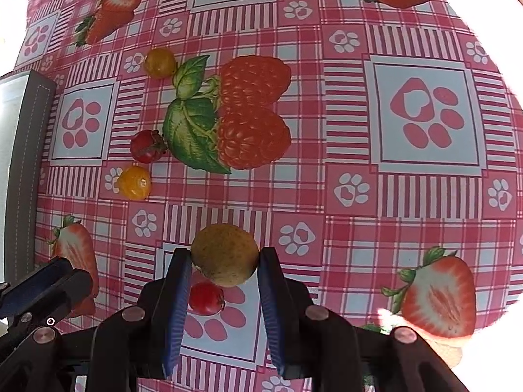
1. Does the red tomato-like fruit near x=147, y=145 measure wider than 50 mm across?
no
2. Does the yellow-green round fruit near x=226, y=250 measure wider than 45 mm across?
no
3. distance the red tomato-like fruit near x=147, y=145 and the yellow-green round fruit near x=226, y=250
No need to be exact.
approximately 95 mm
